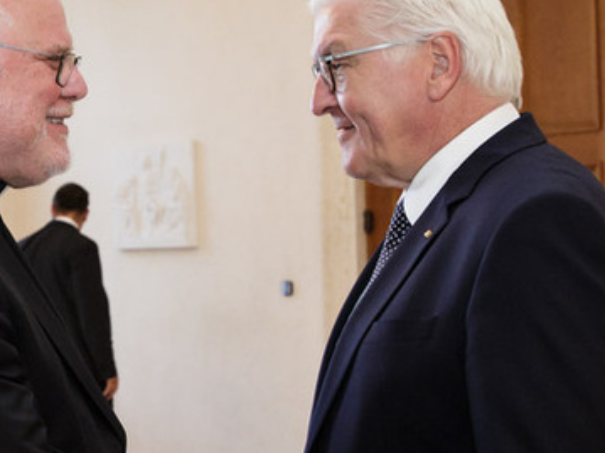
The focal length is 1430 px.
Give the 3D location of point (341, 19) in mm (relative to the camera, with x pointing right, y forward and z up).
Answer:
(53, 2034, 289)

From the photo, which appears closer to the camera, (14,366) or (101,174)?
(14,366)

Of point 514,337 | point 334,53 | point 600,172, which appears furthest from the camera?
point 600,172

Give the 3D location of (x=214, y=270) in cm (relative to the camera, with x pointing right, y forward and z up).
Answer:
(-57, 921, -28)

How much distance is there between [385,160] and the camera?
205 cm

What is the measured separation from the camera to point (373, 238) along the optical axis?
839cm

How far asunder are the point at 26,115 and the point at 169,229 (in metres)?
7.37

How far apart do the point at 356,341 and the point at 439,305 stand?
0.16 meters

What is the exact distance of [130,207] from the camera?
9.78 meters

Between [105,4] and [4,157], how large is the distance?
8129mm

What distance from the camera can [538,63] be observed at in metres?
7.46

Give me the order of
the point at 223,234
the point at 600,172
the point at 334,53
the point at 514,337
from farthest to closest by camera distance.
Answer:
the point at 223,234 > the point at 600,172 > the point at 334,53 > the point at 514,337

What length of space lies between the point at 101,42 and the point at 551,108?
3.84 meters

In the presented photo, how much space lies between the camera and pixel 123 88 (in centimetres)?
987

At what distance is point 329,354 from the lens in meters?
2.06

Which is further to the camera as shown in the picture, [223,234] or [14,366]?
[223,234]

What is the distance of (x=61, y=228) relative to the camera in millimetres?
8070

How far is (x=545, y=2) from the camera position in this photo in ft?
24.3

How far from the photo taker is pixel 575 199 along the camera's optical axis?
5.71ft

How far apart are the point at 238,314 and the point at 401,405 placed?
23.9ft

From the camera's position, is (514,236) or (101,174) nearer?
(514,236)

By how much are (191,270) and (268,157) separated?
40.6 inches

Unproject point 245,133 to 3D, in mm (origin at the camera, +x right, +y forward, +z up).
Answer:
(-361, 8997, 577)
